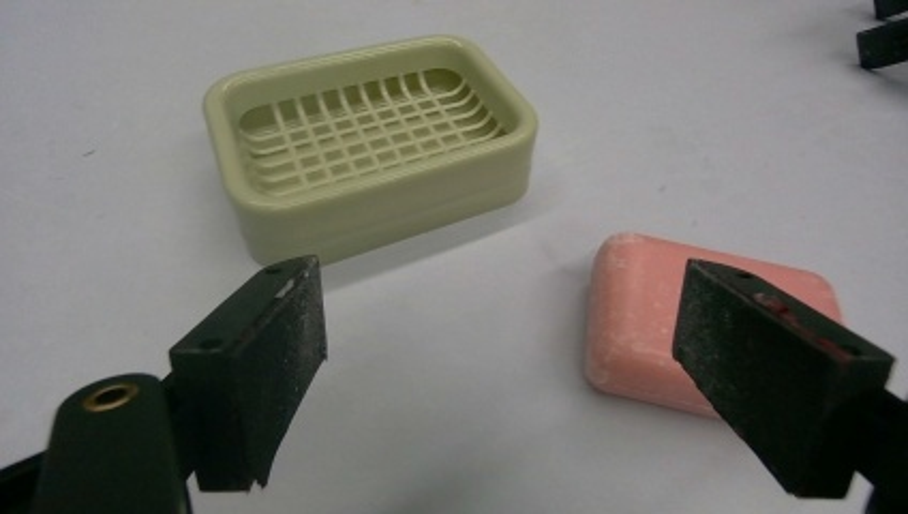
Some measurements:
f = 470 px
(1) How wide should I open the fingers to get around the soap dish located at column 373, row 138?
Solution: Roughly 118mm.
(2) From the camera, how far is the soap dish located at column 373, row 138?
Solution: Roughly 195mm.
